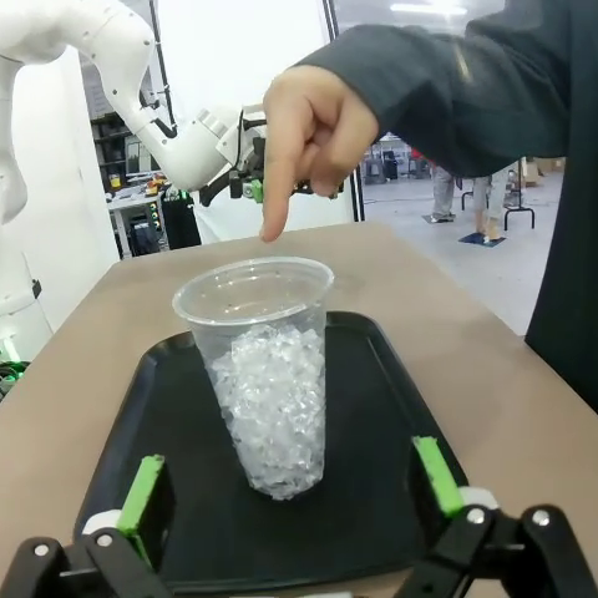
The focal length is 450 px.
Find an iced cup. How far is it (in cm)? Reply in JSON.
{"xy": [267, 348], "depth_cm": 22.8}
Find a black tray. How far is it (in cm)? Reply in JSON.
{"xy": [236, 541], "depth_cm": 26.1}
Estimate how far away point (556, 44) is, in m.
0.29
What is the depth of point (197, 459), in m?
0.34
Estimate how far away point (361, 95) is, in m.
0.25
